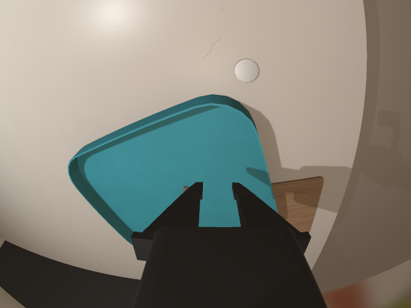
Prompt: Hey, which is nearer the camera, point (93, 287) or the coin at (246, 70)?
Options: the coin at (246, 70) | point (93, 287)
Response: the coin at (246, 70)

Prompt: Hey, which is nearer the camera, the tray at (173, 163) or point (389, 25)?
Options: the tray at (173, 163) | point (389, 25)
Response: the tray at (173, 163)

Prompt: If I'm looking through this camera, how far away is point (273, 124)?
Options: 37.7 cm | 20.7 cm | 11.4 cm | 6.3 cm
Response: 20.7 cm

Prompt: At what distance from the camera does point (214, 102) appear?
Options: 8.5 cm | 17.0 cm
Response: 17.0 cm

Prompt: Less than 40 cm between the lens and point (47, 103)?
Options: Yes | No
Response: Yes

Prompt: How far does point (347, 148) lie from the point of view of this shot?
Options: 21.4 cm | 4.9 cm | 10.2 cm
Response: 21.4 cm

